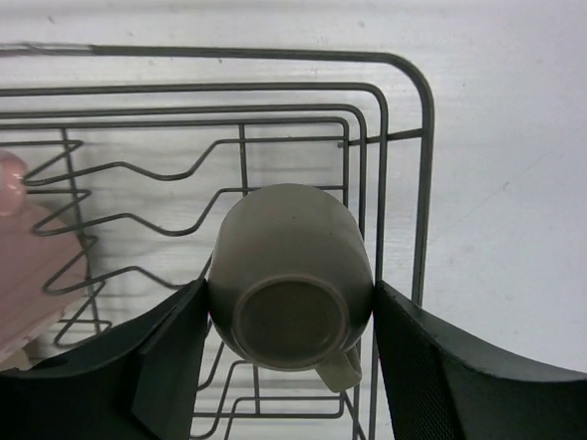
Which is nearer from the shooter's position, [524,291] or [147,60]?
[147,60]

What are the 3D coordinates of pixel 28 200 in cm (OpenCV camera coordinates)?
(-18.5, -1.4, 27.0)

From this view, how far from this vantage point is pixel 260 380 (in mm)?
302

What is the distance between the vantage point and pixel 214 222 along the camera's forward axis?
0.273m

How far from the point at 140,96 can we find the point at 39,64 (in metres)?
0.067

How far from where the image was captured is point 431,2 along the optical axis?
23.9 centimetres

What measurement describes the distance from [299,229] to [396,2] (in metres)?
0.183

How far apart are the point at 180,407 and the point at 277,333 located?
0.038 meters

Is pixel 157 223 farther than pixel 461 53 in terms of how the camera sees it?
Yes

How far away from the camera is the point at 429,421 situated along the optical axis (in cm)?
8.3

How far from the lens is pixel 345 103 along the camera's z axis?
0.827 feet

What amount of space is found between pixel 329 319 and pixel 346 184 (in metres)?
0.146

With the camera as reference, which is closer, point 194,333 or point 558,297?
point 194,333

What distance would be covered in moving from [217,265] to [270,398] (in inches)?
8.16

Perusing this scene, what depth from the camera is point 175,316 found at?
0.104m

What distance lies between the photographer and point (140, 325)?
0.314 ft

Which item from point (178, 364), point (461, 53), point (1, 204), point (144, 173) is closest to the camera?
point (178, 364)

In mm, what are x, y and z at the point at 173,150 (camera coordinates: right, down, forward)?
(-80, -46, 262)

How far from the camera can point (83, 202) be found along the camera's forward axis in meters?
0.272

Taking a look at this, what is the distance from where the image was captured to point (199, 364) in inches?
5.08

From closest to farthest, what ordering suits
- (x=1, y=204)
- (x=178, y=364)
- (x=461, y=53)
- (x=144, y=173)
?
1. (x=178, y=364)
2. (x=1, y=204)
3. (x=461, y=53)
4. (x=144, y=173)

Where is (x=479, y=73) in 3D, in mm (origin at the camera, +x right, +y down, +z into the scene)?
(117, -92, 247)

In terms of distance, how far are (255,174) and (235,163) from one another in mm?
15
